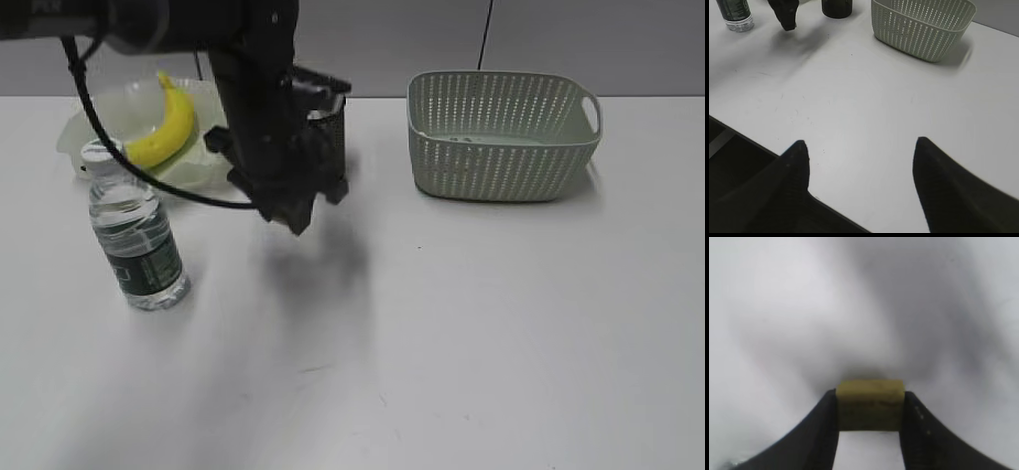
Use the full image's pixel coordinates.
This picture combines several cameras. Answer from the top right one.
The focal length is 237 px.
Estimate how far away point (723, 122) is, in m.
0.39
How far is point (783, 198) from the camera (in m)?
0.09
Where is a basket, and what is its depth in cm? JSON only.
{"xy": [922, 27], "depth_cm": 45.4}
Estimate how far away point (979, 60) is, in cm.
53.6
